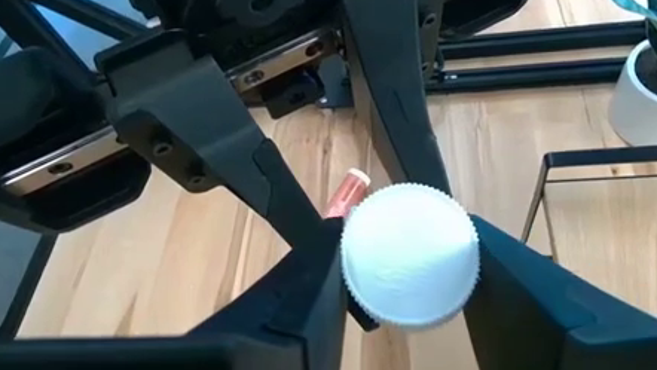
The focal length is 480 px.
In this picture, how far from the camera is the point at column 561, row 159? The point at column 561, row 159 lies at roughly 0.290 m from the camera.
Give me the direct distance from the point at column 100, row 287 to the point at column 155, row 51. The Euclidean distance from the point at column 100, row 287 to the point at column 155, row 51 measures 0.476 m.
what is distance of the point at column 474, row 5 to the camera The depth of the point at column 474, row 5 is 0.148 m.
